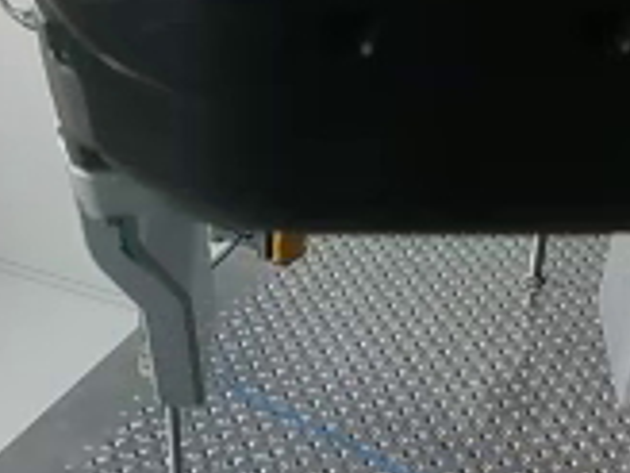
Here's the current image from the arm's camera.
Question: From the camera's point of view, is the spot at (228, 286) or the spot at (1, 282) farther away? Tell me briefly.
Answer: The farther one is the spot at (1, 282).

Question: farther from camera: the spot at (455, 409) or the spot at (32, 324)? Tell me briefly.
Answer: The spot at (32, 324) is deeper.

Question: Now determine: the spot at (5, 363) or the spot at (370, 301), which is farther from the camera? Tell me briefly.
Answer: the spot at (5, 363)

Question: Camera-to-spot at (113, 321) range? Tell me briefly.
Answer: About 2.11 m.

